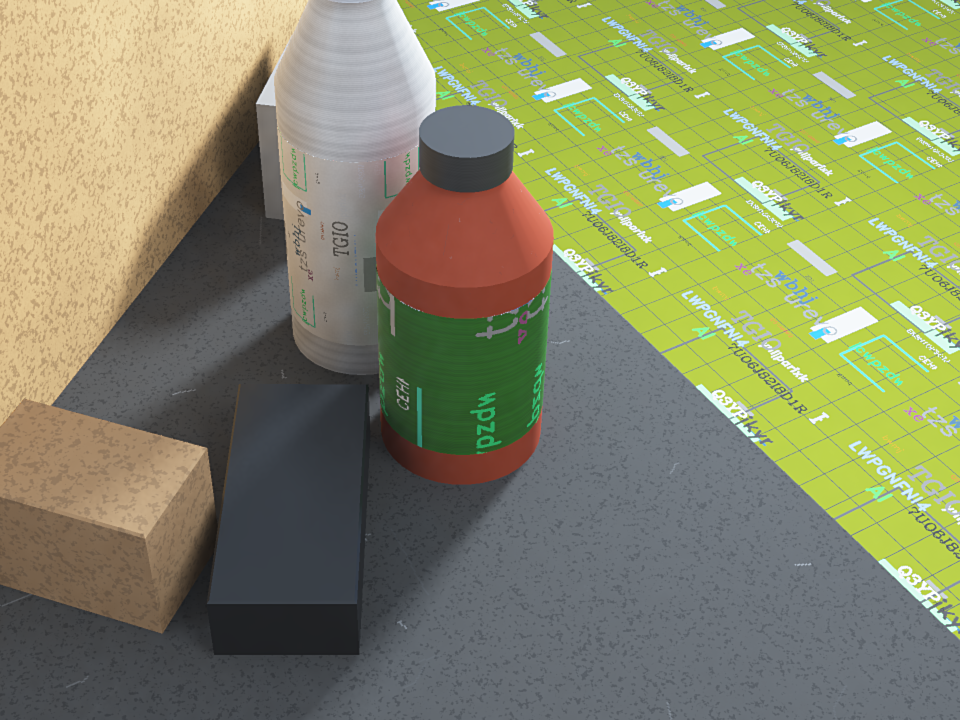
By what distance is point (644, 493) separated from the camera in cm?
54.2

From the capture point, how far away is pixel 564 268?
0.638 meters

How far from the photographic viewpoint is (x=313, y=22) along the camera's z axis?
19.93 inches

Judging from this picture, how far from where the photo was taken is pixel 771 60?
2.024 meters

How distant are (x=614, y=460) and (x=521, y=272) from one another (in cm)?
9.8

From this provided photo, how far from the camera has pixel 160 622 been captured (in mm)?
486

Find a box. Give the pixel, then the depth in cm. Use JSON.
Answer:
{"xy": [102, 514], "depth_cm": 46.6}

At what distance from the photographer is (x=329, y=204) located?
534 mm

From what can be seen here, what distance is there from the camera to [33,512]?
0.471 metres

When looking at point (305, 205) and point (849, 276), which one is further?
point (849, 276)

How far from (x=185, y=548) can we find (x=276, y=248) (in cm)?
18.7

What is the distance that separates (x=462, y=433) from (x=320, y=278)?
82 millimetres

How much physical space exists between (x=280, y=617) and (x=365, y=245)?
0.142 m

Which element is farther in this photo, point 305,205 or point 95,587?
point 305,205

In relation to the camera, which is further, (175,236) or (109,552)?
(175,236)

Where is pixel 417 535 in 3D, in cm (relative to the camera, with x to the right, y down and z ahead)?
(-2.1, 6.0, 52.5)

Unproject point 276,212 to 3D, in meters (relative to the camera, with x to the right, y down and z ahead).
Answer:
(-0.087, -0.063, 0.657)

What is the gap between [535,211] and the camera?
1.635ft
